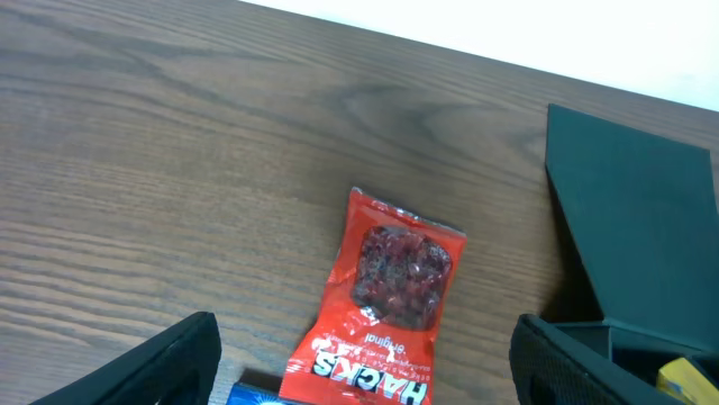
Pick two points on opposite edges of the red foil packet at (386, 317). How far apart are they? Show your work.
True span ~ 9.5 cm
Edges: (324, 294), (436, 336)
Apparent span = sqrt((436 - 324)**2 + (336 - 294)**2) = 120 px
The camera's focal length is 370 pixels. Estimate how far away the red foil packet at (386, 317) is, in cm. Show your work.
Depth = focal length * true span / apparent span = 370 * 9.5 / 120 = 29.3 cm
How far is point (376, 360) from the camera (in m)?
0.27
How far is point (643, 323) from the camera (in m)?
0.26
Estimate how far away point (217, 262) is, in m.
0.30
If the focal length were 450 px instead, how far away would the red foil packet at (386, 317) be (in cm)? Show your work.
Depth = focal length * true span / apparent span = 450 * 9.5 / 120 = 35.6 cm
